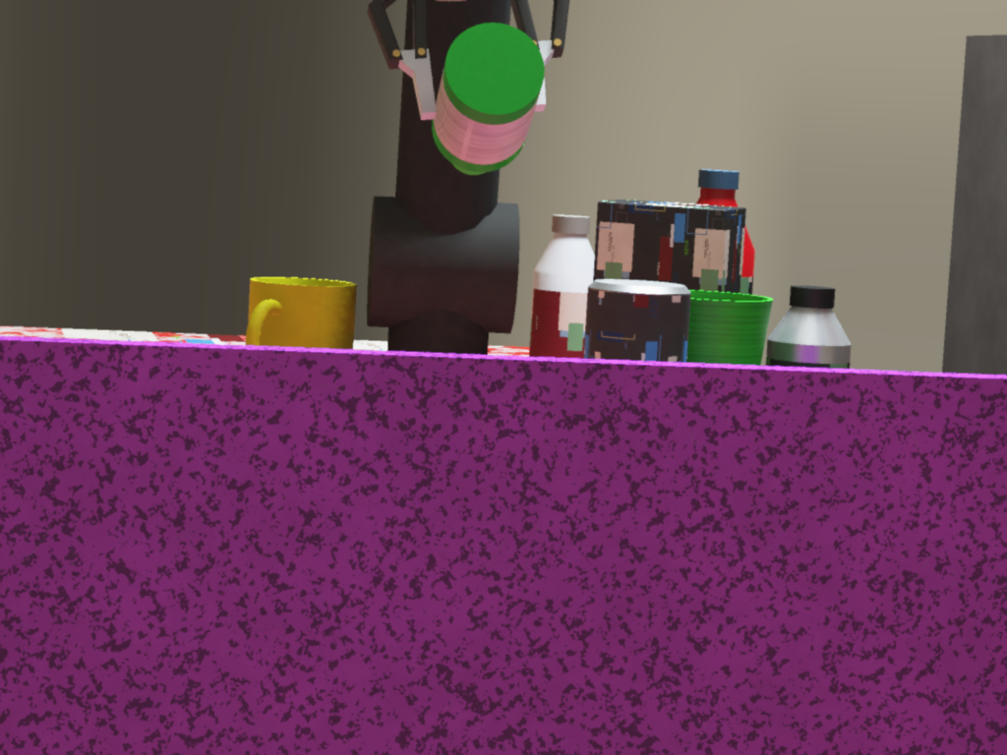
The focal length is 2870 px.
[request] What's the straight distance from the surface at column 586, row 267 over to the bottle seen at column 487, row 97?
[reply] About 2.0 feet.
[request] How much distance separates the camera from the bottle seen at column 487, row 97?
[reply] About 5.4 feet.
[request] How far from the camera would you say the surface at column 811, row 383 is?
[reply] About 4.8 feet.
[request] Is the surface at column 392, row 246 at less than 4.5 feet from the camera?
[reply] Nope.
